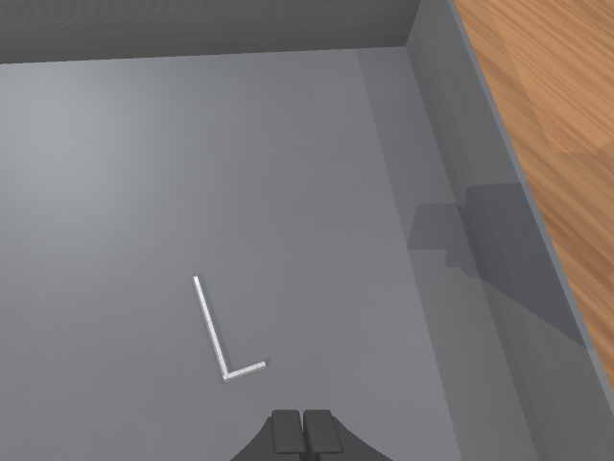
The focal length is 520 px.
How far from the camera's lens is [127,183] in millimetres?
266

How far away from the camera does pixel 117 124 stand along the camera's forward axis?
0.932 feet

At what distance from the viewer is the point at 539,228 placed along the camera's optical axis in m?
0.211

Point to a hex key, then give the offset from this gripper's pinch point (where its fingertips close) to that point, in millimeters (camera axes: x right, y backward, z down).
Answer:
(217, 342), offset (-38, -108, 3)

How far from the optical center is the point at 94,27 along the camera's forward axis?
28.6 centimetres

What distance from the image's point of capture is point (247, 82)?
0.308 m

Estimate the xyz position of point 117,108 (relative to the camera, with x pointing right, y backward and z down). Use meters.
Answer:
(-0.107, -0.290, -0.069)

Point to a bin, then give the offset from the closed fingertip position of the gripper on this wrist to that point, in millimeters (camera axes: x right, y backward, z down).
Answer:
[227, 178], offset (-40, -153, -74)

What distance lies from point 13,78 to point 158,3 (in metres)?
0.097

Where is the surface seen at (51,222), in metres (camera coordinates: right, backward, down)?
(-0.127, -0.251, -0.004)

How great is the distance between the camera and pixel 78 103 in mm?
288

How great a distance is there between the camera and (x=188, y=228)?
0.258 metres

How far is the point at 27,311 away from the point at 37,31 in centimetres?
15.9

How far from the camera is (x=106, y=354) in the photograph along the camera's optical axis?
22.4 centimetres

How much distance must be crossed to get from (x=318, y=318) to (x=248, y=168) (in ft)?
0.295

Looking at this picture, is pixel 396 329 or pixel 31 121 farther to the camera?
pixel 31 121

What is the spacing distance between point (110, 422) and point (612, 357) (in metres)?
0.226
